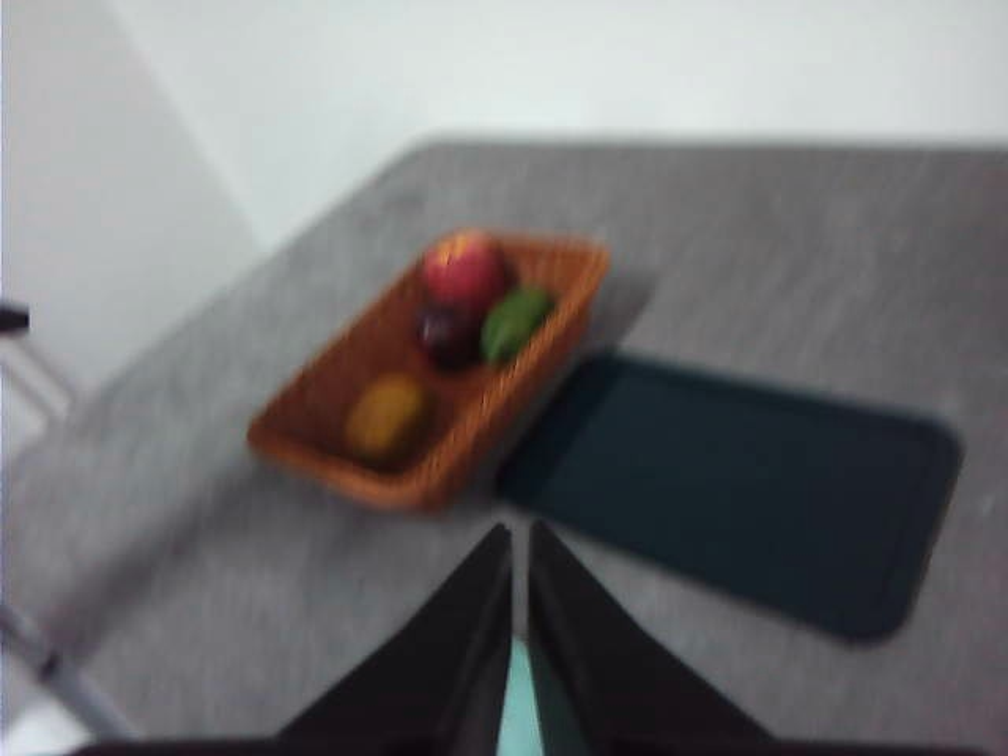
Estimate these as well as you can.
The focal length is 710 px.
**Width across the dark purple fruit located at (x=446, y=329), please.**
1.9 inches

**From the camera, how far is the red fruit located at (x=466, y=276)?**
23.8 inches

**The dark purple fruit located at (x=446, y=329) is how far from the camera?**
22.3 inches

